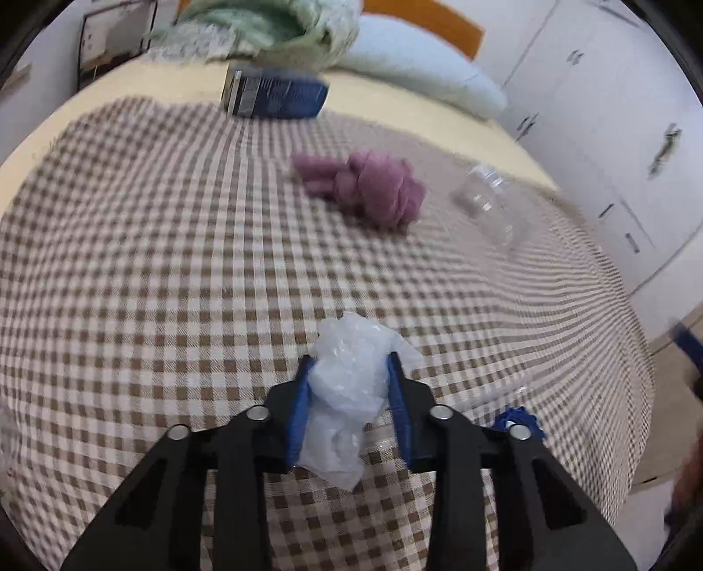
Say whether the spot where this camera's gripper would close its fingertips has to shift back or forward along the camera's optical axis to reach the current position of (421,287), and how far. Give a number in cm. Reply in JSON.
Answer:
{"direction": "forward", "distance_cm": 2.7}

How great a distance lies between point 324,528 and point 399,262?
0.474ft

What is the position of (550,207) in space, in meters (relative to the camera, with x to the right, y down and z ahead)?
(0.505, -0.221, 0.513)

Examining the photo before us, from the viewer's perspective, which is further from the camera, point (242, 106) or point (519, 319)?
point (242, 106)

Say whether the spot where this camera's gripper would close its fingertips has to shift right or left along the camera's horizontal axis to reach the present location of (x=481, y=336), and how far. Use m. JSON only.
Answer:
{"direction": "right", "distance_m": 0.084}

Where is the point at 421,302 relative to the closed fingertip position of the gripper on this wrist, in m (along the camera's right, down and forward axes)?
(0.042, -0.031, 0.020)

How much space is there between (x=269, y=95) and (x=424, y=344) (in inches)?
11.98

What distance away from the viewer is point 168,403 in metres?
0.074

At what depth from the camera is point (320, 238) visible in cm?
15.0

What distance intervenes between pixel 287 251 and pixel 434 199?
0.539ft

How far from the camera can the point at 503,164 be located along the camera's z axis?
0.526 metres

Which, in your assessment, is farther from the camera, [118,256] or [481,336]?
[481,336]

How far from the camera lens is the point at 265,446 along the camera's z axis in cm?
6.3

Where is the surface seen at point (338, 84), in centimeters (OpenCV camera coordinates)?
(-2.2, -44.7, 44.8)

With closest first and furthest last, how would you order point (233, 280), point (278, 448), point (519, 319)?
point (278, 448) < point (233, 280) < point (519, 319)

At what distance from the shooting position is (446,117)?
611mm

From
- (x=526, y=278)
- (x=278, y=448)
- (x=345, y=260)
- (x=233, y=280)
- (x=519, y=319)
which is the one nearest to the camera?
(x=278, y=448)

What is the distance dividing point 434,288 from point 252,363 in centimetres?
11.5

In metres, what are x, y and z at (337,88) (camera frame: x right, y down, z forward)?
(-0.022, -0.418, 0.428)

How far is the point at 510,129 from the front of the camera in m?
1.405

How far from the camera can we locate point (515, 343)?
0.165m

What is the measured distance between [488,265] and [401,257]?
0.305 ft

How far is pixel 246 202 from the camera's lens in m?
0.145

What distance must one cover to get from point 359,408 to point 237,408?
43mm

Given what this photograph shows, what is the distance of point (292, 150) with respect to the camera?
20.1 centimetres

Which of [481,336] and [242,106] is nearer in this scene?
[481,336]

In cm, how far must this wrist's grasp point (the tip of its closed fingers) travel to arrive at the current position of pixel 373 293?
4.0
